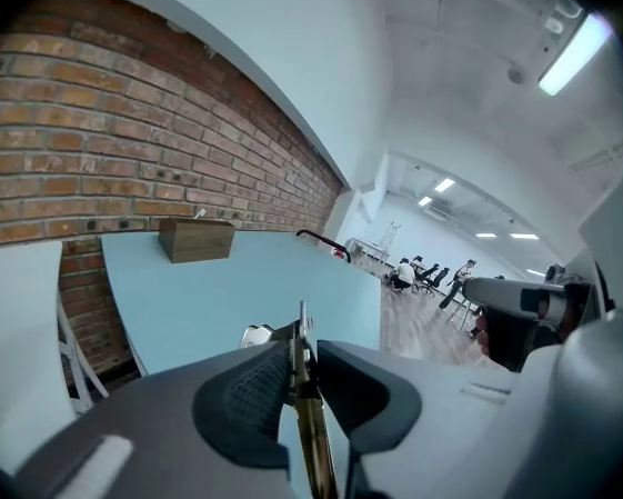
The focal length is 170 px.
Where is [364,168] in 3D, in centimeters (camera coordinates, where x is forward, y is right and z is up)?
(193.9, 66.9, 101.1)

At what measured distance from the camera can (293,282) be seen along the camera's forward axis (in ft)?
1.83

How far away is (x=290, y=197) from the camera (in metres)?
1.18

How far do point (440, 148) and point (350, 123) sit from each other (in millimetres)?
1396

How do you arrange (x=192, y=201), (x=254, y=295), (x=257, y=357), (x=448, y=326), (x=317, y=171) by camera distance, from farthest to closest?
(x=448, y=326) → (x=317, y=171) → (x=192, y=201) → (x=254, y=295) → (x=257, y=357)

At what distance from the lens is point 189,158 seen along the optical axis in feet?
1.54

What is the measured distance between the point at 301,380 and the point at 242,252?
23.28 inches

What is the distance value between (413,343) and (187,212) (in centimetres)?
265.7

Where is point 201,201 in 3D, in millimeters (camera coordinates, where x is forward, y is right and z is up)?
(593, -448, 201)

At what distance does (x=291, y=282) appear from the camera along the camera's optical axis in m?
0.55

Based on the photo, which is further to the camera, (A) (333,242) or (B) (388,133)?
(B) (388,133)

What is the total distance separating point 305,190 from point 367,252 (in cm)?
502.5

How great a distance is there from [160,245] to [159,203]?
16.1 centimetres

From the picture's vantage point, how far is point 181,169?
46.2 centimetres

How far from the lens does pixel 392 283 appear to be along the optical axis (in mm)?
4230

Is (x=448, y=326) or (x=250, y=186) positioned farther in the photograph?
(x=448, y=326)

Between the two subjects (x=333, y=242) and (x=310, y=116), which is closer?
(x=310, y=116)

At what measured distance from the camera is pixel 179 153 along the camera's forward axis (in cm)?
42.8

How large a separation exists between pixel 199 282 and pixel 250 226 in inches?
24.78

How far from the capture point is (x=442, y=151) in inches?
63.79

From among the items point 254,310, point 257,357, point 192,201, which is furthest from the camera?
point 192,201

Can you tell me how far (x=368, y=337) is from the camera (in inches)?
16.69

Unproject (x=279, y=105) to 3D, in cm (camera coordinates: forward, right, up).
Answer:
(62.5, -13.7, 66.8)
